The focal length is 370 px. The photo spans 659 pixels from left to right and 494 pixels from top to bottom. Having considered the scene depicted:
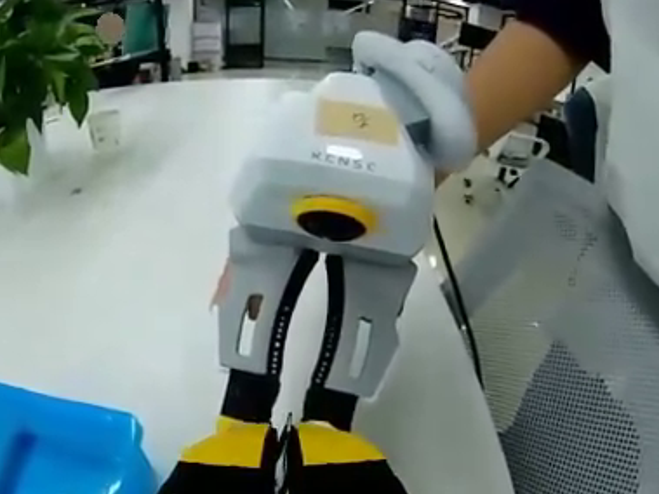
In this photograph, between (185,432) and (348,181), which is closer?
(348,181)

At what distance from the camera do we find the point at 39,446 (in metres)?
0.157

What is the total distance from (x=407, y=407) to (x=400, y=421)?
0.53 inches

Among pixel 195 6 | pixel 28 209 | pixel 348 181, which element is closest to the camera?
pixel 348 181

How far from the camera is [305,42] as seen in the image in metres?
5.693

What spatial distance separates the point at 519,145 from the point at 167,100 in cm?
201.9

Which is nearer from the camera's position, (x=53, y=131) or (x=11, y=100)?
(x=11, y=100)

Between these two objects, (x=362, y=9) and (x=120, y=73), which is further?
(x=362, y=9)

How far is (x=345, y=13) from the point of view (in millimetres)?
5460

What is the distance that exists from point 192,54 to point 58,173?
20.400 feet

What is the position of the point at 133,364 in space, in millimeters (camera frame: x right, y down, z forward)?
(-146, 89, 238)

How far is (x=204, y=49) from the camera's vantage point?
214.69 inches

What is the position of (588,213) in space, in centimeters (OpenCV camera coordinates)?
(21.8, -3.0, 25.1)

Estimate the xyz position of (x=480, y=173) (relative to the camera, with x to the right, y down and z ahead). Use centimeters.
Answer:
(127.9, -61.6, 286.0)

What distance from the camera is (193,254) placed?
1.198 ft

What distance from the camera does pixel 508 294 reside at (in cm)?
31.3

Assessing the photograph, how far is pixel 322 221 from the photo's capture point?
118mm

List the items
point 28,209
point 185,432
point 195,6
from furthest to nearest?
point 195,6, point 28,209, point 185,432

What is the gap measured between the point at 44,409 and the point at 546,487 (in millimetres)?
356

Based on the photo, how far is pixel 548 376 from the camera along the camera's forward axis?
0.862 ft

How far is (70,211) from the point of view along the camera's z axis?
1.372ft

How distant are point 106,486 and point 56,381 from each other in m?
0.101

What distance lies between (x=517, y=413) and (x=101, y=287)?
0.403 metres
